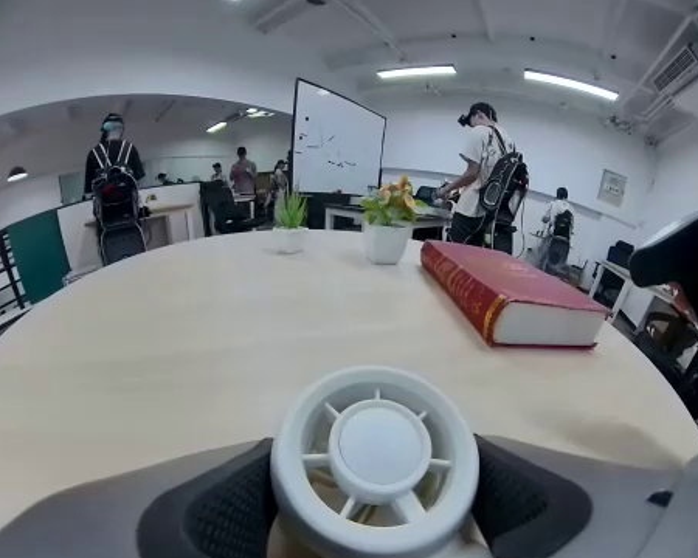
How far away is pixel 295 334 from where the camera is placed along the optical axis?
0.20 metres

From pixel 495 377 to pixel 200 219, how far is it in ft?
12.34

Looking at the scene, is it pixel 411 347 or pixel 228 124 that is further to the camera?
pixel 228 124

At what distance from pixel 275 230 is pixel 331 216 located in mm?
1547

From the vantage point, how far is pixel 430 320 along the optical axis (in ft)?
0.77

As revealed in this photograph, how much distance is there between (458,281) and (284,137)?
5.45 meters

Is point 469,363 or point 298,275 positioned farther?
point 298,275

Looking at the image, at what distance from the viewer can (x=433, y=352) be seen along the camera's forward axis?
182 mm

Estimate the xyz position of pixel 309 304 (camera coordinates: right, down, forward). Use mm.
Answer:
(-44, 28, 257)

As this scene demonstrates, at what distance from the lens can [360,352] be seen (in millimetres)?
178

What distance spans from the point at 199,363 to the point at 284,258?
29.8cm

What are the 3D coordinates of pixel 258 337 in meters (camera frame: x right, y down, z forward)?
(-0.079, 0.048, 0.193)

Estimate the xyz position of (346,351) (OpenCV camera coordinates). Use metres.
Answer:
(-0.002, 0.057, 0.180)

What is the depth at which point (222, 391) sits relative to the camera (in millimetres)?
132

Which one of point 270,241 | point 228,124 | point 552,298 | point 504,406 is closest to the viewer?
point 504,406

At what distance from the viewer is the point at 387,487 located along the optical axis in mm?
61

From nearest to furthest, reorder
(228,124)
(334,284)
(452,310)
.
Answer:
(452,310) → (334,284) → (228,124)

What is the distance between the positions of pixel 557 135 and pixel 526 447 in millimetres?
5104

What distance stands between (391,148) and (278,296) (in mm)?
5198

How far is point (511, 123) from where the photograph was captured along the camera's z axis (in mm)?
3284

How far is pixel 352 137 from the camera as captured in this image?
2172mm

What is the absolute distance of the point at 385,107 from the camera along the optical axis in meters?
4.46

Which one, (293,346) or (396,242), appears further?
(396,242)
